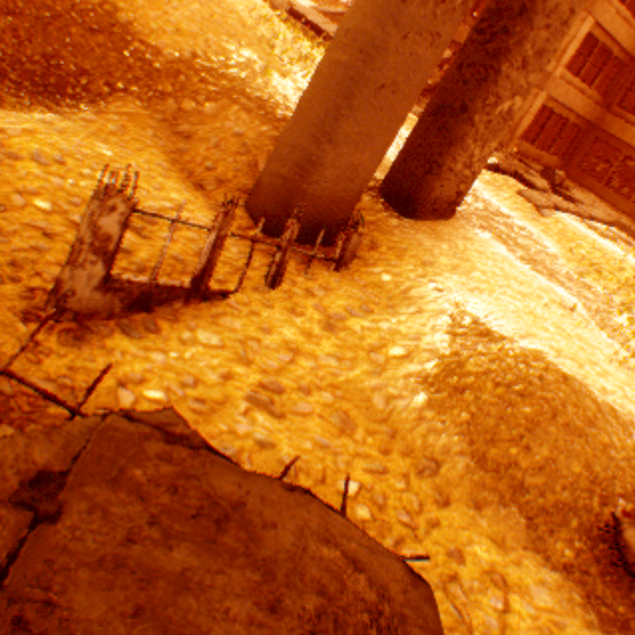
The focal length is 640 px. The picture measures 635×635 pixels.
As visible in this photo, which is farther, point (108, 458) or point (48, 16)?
point (48, 16)

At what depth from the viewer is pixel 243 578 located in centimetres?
396

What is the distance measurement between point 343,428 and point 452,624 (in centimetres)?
225

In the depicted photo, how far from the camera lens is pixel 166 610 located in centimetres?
352

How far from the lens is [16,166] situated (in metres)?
8.36

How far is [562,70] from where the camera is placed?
2064 centimetres

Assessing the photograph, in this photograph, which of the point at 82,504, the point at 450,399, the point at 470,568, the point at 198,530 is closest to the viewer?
the point at 82,504

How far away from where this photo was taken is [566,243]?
47.6 feet

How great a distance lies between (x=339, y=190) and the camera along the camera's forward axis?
400 inches

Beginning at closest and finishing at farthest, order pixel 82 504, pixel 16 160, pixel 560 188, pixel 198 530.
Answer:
pixel 82 504
pixel 198 530
pixel 16 160
pixel 560 188

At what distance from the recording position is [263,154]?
39.5ft

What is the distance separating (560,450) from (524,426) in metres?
0.45

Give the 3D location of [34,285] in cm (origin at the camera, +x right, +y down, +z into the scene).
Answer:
(-279, -41, 686)

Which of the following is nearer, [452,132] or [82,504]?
[82,504]

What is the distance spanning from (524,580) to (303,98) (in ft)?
23.3

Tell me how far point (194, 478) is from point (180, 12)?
37.7 feet

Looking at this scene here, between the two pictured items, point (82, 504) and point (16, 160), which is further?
point (16, 160)

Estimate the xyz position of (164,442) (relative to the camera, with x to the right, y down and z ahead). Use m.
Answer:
(-1.02, 0.80, 4.81)

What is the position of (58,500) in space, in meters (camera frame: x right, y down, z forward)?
(-1.32, 0.90, 3.78)

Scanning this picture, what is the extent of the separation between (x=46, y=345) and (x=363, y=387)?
3.40 m

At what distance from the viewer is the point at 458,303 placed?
31.4 feet

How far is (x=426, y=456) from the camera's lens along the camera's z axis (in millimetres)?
7134

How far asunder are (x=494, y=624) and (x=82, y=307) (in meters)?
4.64
